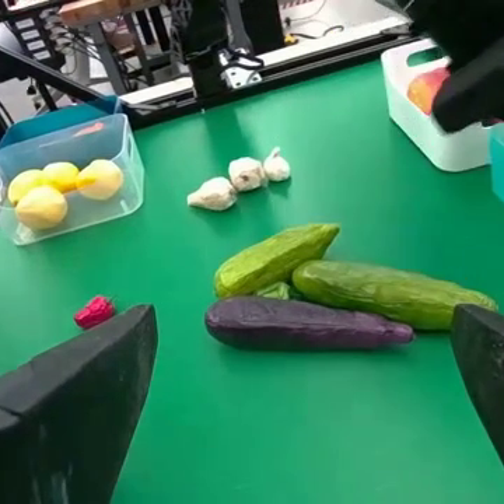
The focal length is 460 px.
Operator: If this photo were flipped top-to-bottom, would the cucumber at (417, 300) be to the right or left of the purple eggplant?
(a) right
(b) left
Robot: a
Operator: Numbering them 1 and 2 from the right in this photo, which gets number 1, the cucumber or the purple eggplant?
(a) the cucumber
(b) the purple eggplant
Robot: a
